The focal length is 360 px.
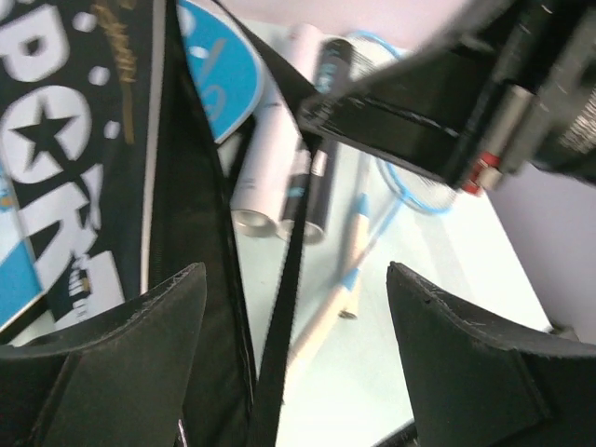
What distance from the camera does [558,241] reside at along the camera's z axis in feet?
2.489

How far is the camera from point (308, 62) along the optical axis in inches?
23.00

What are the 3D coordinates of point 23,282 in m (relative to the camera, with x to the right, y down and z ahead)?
(-0.262, 0.053, 0.339)

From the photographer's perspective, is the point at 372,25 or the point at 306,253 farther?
the point at 372,25

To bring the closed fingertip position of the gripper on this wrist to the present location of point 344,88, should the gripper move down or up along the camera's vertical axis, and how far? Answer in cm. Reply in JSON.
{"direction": "up", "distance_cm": 8.6}

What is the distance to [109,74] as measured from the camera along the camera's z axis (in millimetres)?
343

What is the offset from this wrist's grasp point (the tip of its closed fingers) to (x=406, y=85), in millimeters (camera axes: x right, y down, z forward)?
(52, -85, 23)

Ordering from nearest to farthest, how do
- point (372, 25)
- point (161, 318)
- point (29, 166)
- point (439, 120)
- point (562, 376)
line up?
1. point (562, 376)
2. point (161, 318)
3. point (439, 120)
4. point (29, 166)
5. point (372, 25)

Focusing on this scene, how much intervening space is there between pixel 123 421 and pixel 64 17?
44.3 cm

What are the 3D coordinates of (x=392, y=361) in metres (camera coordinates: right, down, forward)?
(0.130, 0.194, 0.518)

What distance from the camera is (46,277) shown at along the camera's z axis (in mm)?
342

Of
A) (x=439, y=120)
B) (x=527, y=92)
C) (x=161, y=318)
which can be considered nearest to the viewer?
(x=161, y=318)

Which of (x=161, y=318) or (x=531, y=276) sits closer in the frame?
(x=161, y=318)

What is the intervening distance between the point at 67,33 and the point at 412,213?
1.801 feet

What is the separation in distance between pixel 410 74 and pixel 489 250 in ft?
2.154

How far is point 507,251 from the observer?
75.7 centimetres

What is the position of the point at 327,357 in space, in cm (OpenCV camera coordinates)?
(3.4, 17.0, 47.3)

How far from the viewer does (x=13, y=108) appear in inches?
14.59

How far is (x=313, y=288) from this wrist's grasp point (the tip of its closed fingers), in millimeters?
358

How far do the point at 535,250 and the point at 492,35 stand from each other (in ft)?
2.575

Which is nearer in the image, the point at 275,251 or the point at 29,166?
the point at 29,166

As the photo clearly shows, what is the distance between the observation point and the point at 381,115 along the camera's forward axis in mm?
179

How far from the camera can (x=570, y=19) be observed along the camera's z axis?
14.8cm

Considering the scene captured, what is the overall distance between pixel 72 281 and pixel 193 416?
0.181 metres

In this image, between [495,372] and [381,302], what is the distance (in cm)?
49.6

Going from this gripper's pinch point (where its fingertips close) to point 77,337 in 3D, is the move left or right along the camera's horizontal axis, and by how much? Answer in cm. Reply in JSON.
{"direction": "left", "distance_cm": 4.5}

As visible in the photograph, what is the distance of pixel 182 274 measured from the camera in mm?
126
